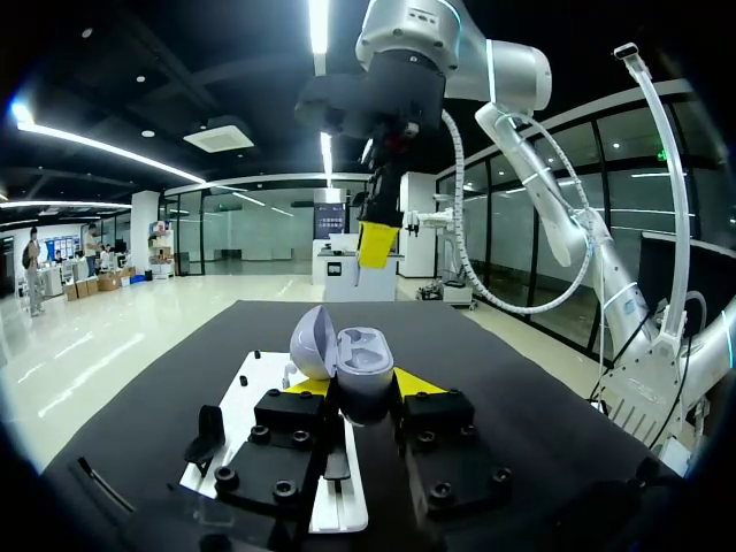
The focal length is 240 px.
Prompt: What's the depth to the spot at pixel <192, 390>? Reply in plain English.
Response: From where the picture was taken, the spot at pixel <192, 390> is about 24 centimetres away.

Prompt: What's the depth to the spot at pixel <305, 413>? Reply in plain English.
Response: From where the picture was taken, the spot at pixel <305, 413> is about 7 centimetres away.

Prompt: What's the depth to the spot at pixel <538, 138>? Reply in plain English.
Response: From where the picture was taken, the spot at pixel <538, 138> is about 217 centimetres away.

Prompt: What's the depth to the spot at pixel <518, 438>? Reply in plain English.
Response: From where the picture was taken, the spot at pixel <518, 438> is about 18 centimetres away.

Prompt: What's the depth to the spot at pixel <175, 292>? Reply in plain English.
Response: From where the picture was taken, the spot at pixel <175, 292> is about 317 centimetres away.

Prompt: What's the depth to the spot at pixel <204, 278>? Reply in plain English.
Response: From where the picture was taken, the spot at pixel <204, 278> is about 433 centimetres away.

